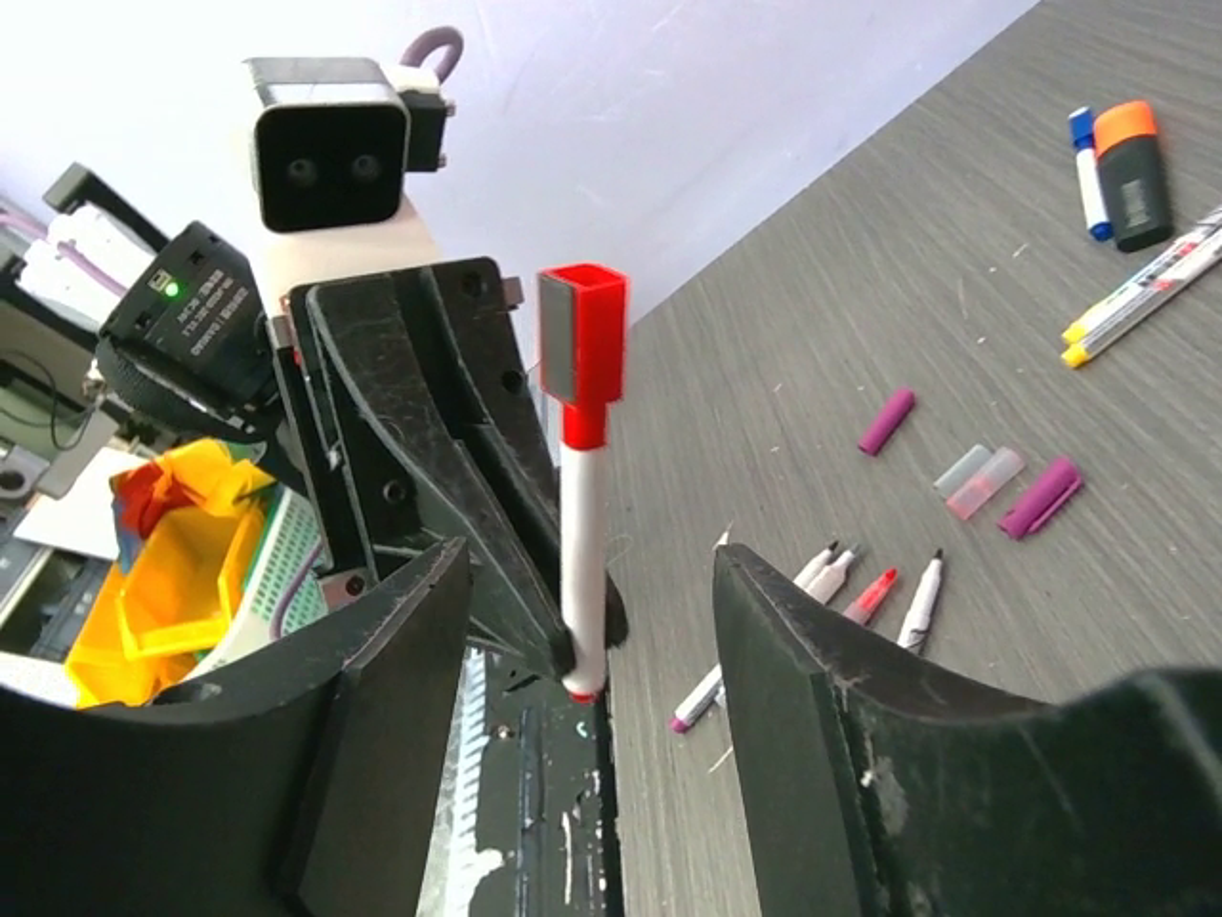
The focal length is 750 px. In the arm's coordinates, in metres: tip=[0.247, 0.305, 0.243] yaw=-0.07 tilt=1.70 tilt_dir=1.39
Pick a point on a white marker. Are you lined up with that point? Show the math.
White marker: pixel (913, 631)
Where the gripper would land if it went straight down: (1003, 894)
Error right in the image ≈ 0.007 m (measured in the arm's xy plane; from this camera angle, the point appears left of the landing spot)
Error up in the image ≈ 0.107 m
Image right, in the arm's axes = (cos(yaw), sin(yaw)) = (cos(-0.07), sin(-0.07)) = (0.998, -0.070)
Image up, in the arm's axes = (-sin(yaw), cos(yaw)) = (0.070, 0.998)
Move = error right × image right + error up × image up = 0.007 × (0.998, -0.070) + 0.107 × (0.070, 0.998) = (0.014, 0.106) m
Goal = tip + move = (0.247, 0.305) + (0.014, 0.106) = (0.261, 0.411) m
Length of the move = √(0.014² + 0.106²) = 0.107 m
Lined up (within 0.02 m)? 0.107 ≥ 0.02, so no
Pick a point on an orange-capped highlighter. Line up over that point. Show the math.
Orange-capped highlighter: pixel (1127, 132)
Where the gripper would land if it went straight down: (1003, 894)
Error right in the image ≈ 0.217 m
Error up in the image ≈ 0.328 m
Image right, in the arm's axes = (cos(yaw), sin(yaw)) = (cos(-0.07), sin(-0.07)) = (0.998, -0.070)
Image up, in the arm's axes = (-sin(yaw), cos(yaw)) = (0.070, 0.998)
Move = error right × image right + error up × image up = 0.217 × (0.998, -0.070) + 0.328 × (0.070, 0.998) = (0.240, 0.312) m
Goal = tip + move = (0.247, 0.305) + (0.240, 0.312) = (0.487, 0.617) m
Length of the move = √(0.240² + 0.312²) = 0.394 m
Already lined up (within 0.02 m)? 0.394 ≥ 0.02, so no
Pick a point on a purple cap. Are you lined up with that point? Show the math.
Purple cap: pixel (902, 402)
Where the gripper would land if it went straight down: (1003, 894)
Error right in the image ≈ 0.047 m (measured in the arm's xy plane; from this camera angle, the point appears left of the landing spot)
Error up in the image ≈ 0.241 m
Image right, in the arm's axes = (cos(yaw), sin(yaw)) = (cos(-0.07), sin(-0.07)) = (0.998, -0.070)
Image up, in the arm's axes = (-sin(yaw), cos(yaw)) = (0.070, 0.998)
Move = error right × image right + error up × image up = 0.047 × (0.998, -0.070) + 0.241 × (0.070, 0.998) = (0.064, 0.237) m
Goal = tip + move = (0.247, 0.305) + (0.064, 0.237) = (0.311, 0.542) m
Length of the move = √(0.064² + 0.237²) = 0.245 m
Lined up (within 0.02 m)? 0.245 ≥ 0.02, so no
